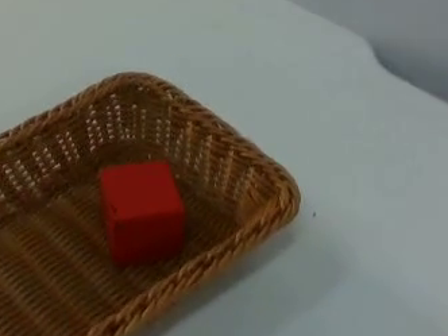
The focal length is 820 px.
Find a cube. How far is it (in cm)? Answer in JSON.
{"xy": [142, 204], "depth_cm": 54.9}
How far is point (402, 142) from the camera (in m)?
0.70
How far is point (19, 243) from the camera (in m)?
0.60
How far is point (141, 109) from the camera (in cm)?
65.7
